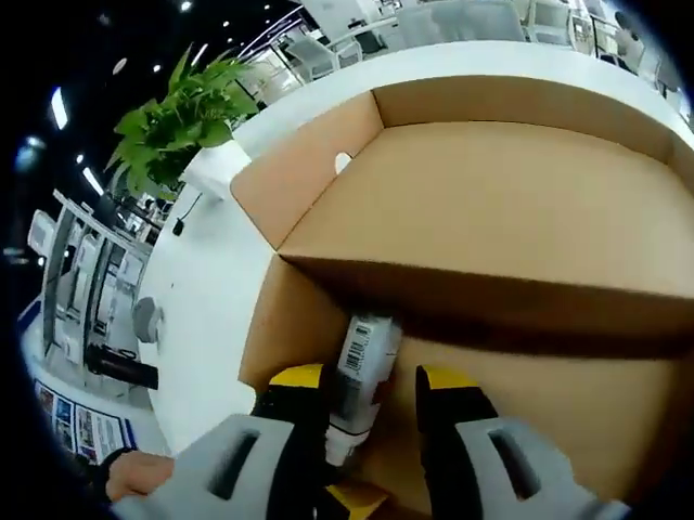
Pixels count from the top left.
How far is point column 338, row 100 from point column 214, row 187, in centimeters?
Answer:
Roughly 33.7 centimeters in a straight line.
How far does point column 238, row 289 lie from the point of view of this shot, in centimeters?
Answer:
I'd say 27.3 centimeters.
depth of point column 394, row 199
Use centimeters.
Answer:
Approximately 9.7 centimeters.
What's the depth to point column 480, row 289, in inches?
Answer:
2.7 inches from the camera.
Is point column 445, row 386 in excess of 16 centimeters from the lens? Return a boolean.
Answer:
False
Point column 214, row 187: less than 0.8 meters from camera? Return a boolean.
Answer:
True
